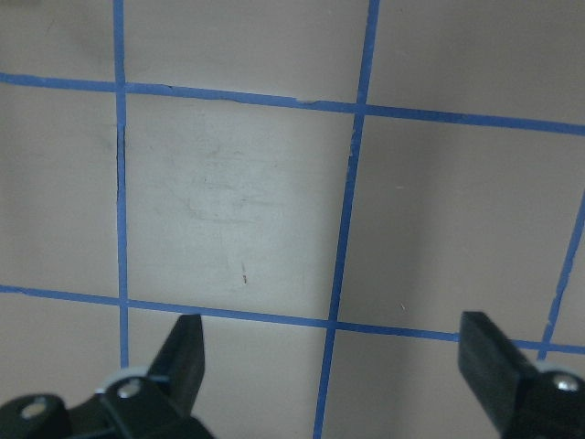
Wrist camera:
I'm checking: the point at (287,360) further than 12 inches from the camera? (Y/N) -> Y
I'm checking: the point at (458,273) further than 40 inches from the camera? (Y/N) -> N
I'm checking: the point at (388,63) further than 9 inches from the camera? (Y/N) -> Y
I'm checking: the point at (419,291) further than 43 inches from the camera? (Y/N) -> N
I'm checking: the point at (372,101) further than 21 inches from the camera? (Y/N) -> N
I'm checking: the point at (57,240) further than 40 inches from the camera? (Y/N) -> N
